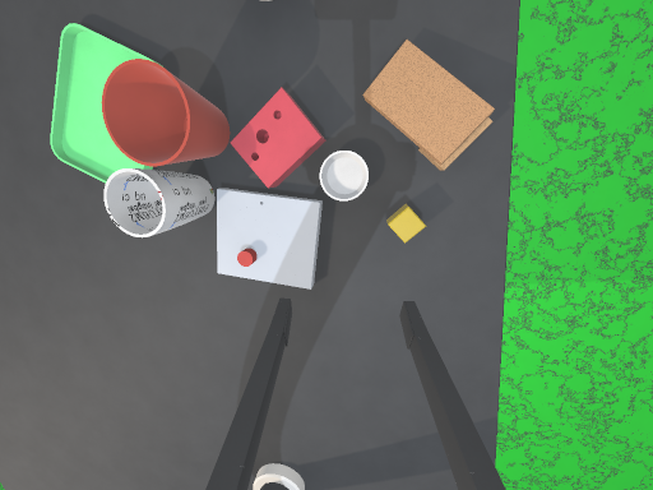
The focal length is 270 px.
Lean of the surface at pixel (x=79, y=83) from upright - 90 degrees
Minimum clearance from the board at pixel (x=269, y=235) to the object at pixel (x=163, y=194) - 0.011 meters
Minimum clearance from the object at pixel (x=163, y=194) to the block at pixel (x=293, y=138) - 0.065 meters
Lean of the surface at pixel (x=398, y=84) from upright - 77 degrees
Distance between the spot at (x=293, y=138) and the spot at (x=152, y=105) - 0.156 meters
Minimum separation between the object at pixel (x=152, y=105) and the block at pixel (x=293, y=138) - 0.014 meters
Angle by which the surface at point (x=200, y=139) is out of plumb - 8 degrees
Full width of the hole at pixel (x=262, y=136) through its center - 0.015 meters
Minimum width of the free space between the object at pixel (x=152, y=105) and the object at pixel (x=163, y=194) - 0.006 meters
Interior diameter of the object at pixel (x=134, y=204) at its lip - 0.062 meters
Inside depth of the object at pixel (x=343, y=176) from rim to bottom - 0.012 meters
